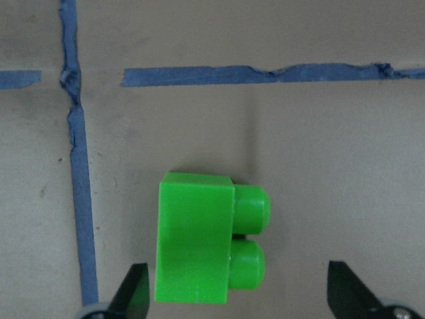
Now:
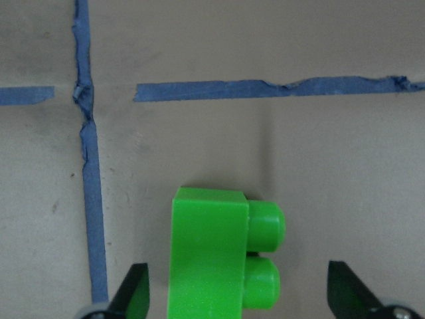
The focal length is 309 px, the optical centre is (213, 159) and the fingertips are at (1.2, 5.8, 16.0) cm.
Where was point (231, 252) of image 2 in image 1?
[217, 234]
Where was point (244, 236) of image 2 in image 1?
[229, 219]
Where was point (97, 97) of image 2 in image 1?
[84, 81]
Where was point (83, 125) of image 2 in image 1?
[70, 110]
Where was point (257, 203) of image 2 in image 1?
[243, 187]
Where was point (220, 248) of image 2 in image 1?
[206, 230]
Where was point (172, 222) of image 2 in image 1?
[160, 206]
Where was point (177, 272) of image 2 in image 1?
[164, 255]
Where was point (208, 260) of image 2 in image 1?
[195, 243]
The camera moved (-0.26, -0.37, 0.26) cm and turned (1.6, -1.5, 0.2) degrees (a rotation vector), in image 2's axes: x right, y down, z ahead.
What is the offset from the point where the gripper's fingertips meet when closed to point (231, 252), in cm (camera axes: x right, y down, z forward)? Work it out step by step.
Match in image 1: (217, 234)
Lens distortion: small
Without the rotation = (217, 234) rotated by (-1.6, 1.5, -0.2) degrees = (225, 243)
Disparity in y = 243 - 252 = -9 px, too small to triangulate
Depth: about 15.3 cm
Right of the camera = (x - centre x) * depth / focal length = (231 - 213) * 15.3 / 309 = 0.9 cm
Down from the camera = (y - centre y) * depth / focal length = (252 - 159) * 15.3 / 309 = 4.6 cm
From the fingertips = (right, down, depth) - fingertips = (0.9, 4.6, 15.3) - (1.2, 5.8, 16.0) = (-0.3, -1.2, -0.7) cm
Between the fingers? maybe
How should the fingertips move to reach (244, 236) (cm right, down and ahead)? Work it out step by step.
Match in image 1: (229, 219)
Lens distortion: small
Without the rotation = (229, 219) rotated by (-1.6, 1.5, -0.2) degrees = (237, 228)
Disparity in y = 228 - 236 = -8 px, too small to triangulate
Depth: about 15.3 cm
Right of the camera = (x - centre x) * depth / focal length = (244 - 213) * 15.3 / 309 = 1.5 cm
Down from the camera = (y - centre y) * depth / focal length = (236 - 159) * 15.3 / 309 = 3.8 cm
From the fingertips = (right, down, depth) - fingertips = (1.5, 3.8, 15.3) - (1.2, 5.8, 16.0) = (0.3, -2.0, -0.7) cm
Between the fingers? no
